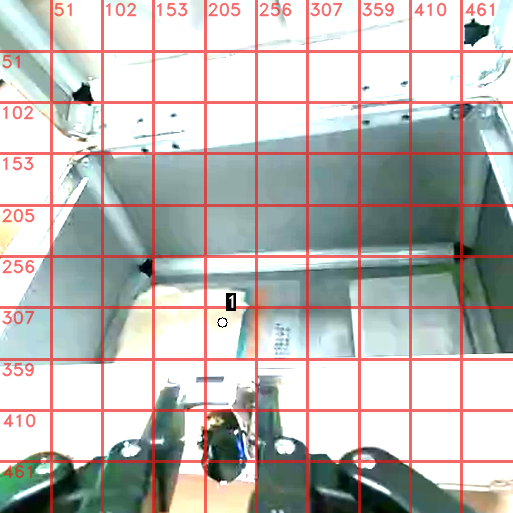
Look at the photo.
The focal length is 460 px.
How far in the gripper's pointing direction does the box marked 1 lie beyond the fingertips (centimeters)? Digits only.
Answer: 15.5
